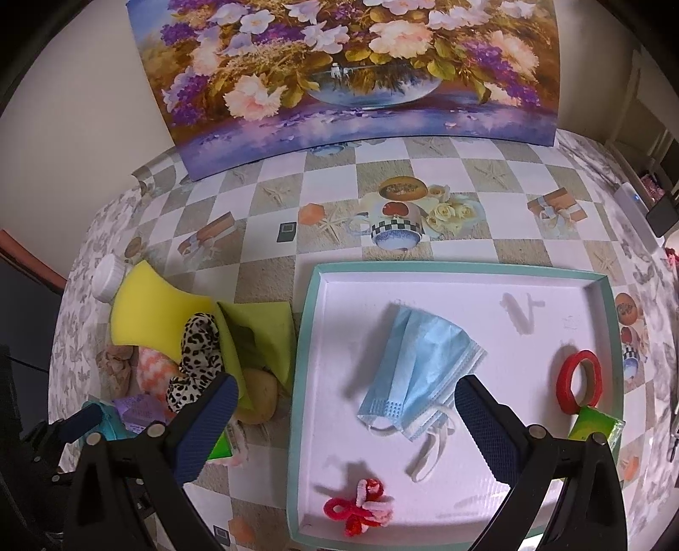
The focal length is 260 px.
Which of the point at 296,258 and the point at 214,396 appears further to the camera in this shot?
the point at 296,258

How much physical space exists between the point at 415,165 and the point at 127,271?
34.2cm

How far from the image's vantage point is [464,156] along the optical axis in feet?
0.881

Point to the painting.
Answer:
[348, 72]

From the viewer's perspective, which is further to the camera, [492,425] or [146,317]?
[146,317]

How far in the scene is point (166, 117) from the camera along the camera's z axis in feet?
0.825

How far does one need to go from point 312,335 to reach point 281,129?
280 millimetres

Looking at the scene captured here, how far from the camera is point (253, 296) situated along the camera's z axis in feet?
0.818

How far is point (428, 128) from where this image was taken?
0.926 ft

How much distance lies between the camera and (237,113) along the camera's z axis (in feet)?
0.881

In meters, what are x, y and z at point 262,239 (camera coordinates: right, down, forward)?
(-0.090, -0.066, 0.273)

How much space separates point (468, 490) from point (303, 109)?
44.6 cm

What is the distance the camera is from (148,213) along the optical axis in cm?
35.9

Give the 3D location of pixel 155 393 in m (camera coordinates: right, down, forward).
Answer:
(-0.184, 0.092, 0.193)

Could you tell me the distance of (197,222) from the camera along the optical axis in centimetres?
31.0

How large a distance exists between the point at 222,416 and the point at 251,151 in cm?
36.0

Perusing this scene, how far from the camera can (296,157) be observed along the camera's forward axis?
0.318 metres

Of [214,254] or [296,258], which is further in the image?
[214,254]
